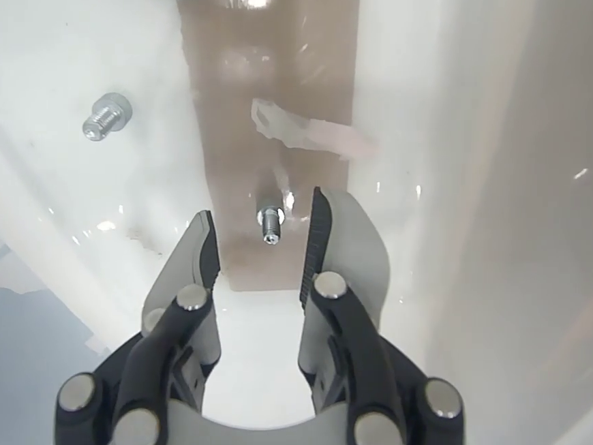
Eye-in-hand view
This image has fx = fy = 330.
The longest measurement of the small metal bolt at (110, 112) is around 2 centimetres.
The z-distance from the camera to the brown strip at (289, 52) is 11 centimetres.
The depth of the small metal bolt at (110, 112) is 12 centimetres.
